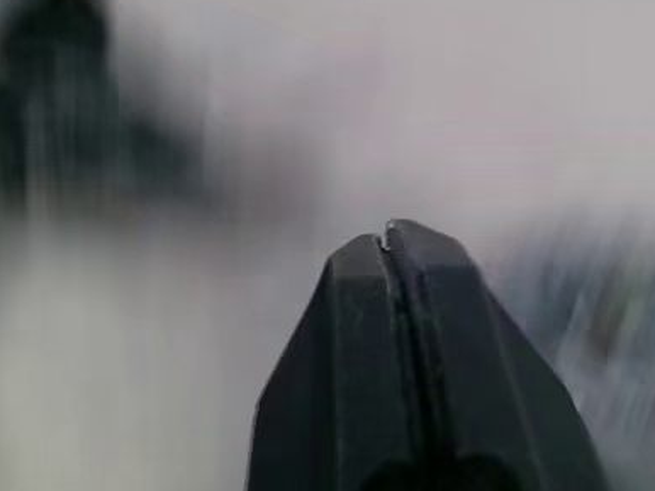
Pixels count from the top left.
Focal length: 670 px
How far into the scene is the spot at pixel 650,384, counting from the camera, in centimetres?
I'd say 16.0 centimetres.
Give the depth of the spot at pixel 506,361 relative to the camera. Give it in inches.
Maybe 2.6 inches.
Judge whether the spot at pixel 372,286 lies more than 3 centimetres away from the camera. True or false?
True.
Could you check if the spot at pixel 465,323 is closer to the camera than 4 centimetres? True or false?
False.
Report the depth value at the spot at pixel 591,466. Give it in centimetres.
Depth: 6.2 centimetres.
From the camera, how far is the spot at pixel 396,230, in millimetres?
89 millimetres.
